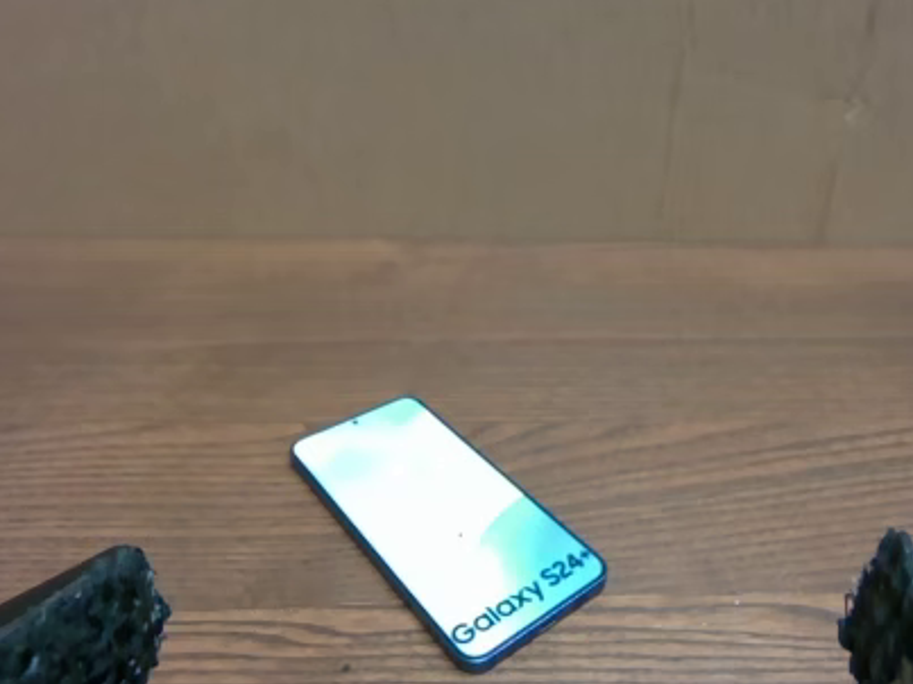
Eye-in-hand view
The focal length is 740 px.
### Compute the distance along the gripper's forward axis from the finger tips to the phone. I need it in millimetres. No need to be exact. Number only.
159

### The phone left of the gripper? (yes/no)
yes

